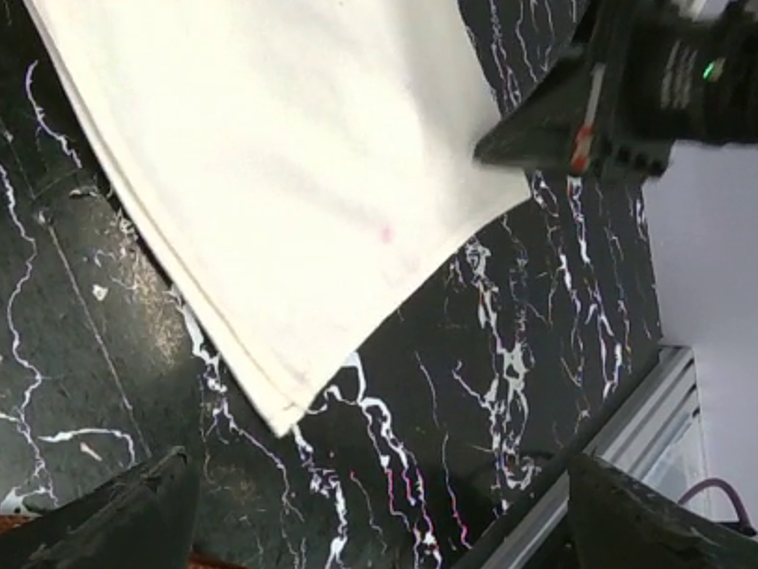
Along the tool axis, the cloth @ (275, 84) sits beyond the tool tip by 10 in.
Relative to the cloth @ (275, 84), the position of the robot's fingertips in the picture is lower.
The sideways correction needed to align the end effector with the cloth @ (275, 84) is 2 in to the left.
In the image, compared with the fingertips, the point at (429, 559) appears lower.
